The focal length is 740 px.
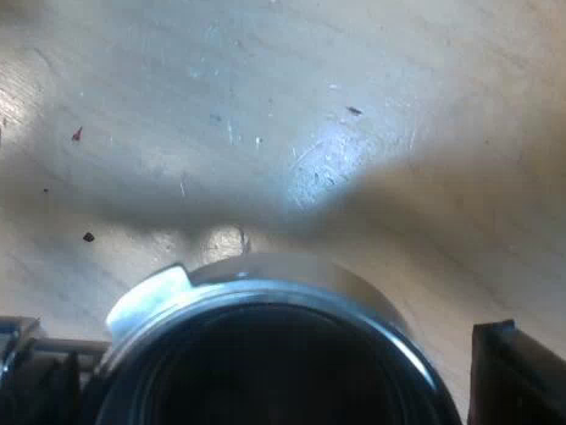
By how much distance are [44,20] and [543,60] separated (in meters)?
0.163

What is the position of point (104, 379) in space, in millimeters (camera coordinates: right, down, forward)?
(-25, 24, 105)

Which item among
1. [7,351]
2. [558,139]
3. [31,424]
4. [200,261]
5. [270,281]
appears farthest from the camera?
[200,261]

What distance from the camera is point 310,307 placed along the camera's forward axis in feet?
0.356

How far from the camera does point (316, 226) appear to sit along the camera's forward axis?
245mm

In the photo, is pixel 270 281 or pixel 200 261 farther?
pixel 200 261

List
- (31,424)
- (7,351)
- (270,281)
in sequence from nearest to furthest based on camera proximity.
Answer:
(31,424) → (270,281) → (7,351)

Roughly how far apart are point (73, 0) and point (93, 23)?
1.0 cm

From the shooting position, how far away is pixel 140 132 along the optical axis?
25.5cm

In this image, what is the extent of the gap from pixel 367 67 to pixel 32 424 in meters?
0.174

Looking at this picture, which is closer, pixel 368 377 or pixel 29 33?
pixel 368 377

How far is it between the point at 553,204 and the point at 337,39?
83 millimetres

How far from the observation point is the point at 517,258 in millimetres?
232

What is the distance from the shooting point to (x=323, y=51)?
238mm

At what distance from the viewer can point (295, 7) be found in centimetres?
23.8

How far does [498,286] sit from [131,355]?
0.512 ft

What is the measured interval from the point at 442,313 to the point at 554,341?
0.034 meters

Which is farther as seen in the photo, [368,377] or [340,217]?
[340,217]

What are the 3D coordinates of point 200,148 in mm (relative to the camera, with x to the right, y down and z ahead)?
(-28, -22, 251)

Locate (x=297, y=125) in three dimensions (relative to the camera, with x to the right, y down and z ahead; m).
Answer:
(0.005, -0.028, 0.242)

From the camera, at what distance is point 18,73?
0.860 ft

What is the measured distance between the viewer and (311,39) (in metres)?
0.238

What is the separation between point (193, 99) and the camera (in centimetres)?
24.9
